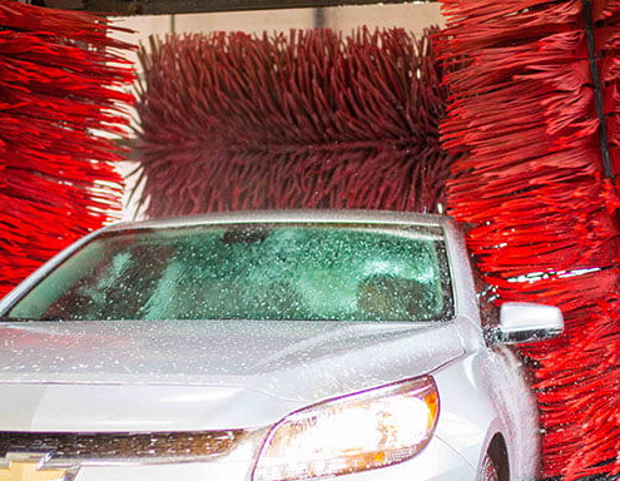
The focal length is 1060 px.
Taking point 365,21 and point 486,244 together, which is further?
point 365,21

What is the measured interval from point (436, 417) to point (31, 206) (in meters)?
1.73

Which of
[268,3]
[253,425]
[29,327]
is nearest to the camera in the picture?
[253,425]

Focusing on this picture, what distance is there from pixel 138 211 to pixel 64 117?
2.41ft

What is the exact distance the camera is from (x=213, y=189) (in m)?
3.91

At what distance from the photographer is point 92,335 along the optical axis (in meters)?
2.49

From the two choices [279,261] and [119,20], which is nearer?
[279,261]

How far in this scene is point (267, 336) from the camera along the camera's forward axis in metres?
2.41

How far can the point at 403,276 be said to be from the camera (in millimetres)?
2905

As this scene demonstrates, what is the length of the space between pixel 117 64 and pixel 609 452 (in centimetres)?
197

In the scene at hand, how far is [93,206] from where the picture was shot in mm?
3536

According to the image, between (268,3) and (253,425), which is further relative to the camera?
(268,3)

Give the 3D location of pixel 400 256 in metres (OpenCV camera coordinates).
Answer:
(0.25, 0.04, 3.00)

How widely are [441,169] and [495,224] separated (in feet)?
2.33

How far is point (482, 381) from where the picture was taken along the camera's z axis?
8.20 ft

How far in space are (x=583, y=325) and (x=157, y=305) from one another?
1154 millimetres

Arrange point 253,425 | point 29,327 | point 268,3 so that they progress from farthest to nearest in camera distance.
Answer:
point 268,3, point 29,327, point 253,425

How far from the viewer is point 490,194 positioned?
116 inches

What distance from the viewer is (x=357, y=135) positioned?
12.1ft

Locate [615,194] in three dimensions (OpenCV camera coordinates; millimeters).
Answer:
(819, -123, 2844)

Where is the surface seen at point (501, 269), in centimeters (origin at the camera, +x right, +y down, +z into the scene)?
(53, 8, 295)

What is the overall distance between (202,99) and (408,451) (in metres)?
2.07

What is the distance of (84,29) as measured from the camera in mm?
3368
